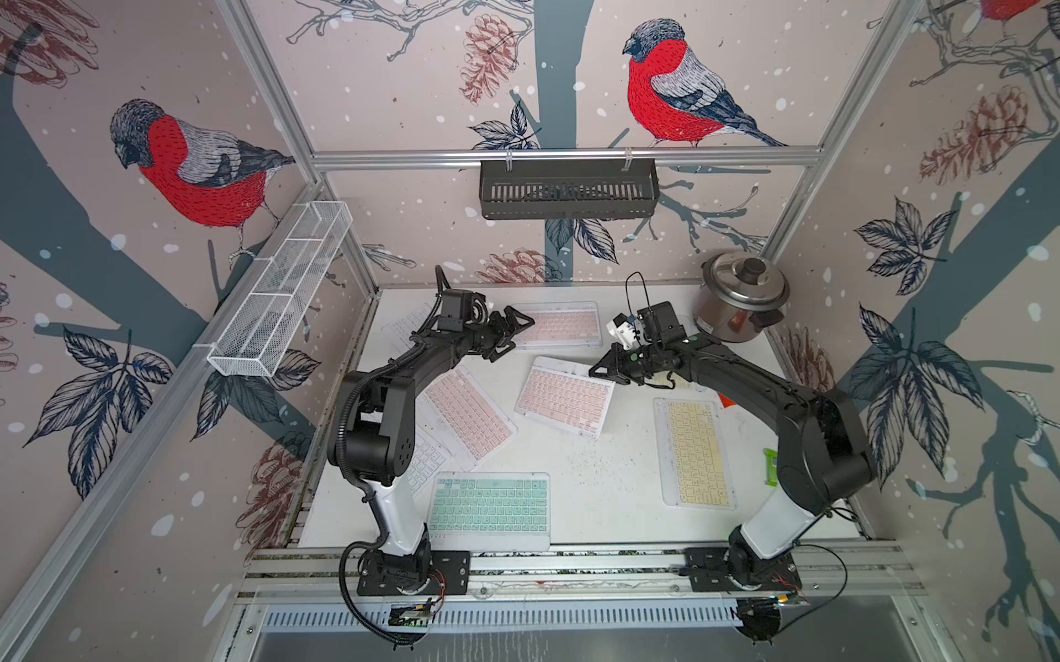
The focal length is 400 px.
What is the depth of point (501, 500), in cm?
83.4
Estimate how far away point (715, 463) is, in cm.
87.7
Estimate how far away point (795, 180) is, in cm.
100.7
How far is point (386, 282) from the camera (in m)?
1.269
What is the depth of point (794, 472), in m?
0.486
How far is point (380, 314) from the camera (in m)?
1.188
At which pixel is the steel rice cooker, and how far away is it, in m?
(739, 295), 0.954 m
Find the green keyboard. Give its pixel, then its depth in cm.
(471, 511), 82.1 cm
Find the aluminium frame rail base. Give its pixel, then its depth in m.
(868, 575), 0.758 m
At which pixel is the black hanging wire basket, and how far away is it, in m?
(625, 192), 0.952 m
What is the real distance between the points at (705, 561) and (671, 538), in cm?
6.7
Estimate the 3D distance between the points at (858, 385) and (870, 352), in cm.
8.0
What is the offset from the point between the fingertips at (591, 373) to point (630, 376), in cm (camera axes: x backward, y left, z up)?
7.5, -7.0, 0.4
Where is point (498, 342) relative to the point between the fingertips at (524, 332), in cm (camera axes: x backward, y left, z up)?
9.1, 5.2, -1.7
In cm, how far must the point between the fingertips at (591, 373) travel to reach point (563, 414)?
10.9
